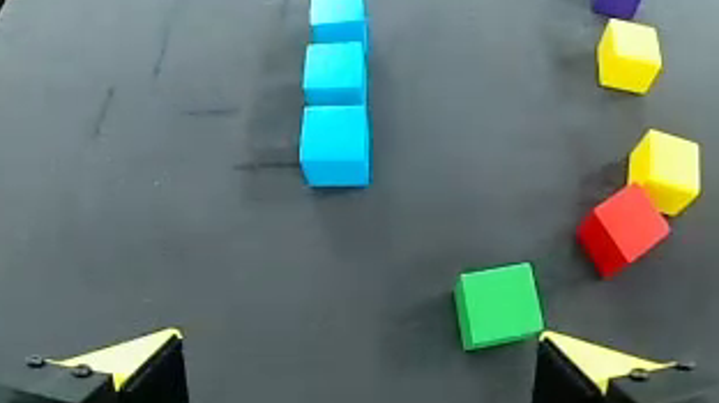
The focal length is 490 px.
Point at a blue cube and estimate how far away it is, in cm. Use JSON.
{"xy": [332, 130], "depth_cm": 23.0}
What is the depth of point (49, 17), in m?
0.345
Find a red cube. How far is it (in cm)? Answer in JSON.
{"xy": [625, 226], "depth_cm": 19.3}
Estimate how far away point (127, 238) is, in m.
0.244
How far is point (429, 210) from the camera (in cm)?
23.8
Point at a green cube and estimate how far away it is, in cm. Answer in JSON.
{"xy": [498, 300], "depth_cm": 18.6}
